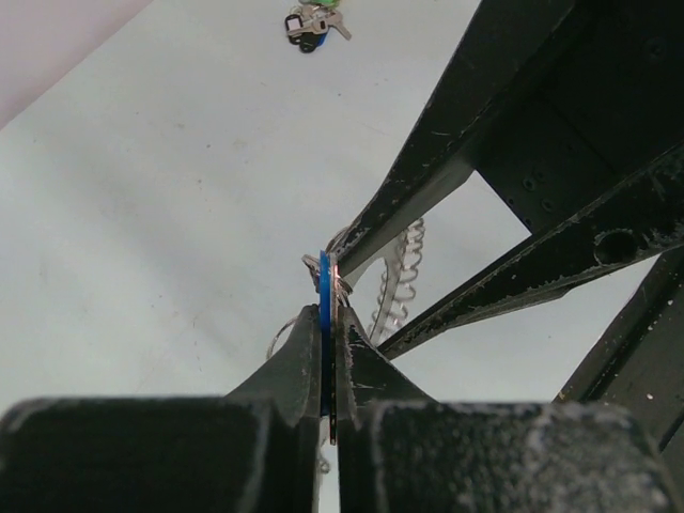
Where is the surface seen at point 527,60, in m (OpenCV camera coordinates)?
(0.043, -0.046, 0.108)

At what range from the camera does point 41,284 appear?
50.7 cm

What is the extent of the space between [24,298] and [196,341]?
21.3cm

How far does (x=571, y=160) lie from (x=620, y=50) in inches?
1.40

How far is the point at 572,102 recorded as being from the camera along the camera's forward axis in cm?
12.4

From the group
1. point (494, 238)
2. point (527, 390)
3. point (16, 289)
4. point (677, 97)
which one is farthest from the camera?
point (16, 289)

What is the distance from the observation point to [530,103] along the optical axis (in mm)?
136

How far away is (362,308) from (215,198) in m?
0.21

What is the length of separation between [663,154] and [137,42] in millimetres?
680

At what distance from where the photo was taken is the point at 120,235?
518 millimetres

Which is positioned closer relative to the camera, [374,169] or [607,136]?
[607,136]

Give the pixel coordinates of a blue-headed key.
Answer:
(324, 280)

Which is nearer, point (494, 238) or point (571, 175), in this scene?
point (571, 175)

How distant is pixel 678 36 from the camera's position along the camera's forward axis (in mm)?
96

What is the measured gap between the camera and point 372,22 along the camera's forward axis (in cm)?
58.5

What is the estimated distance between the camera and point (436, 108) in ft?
0.41

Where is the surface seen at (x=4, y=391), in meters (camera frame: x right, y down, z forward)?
(-0.351, 0.141, 0.469)

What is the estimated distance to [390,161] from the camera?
1.683ft
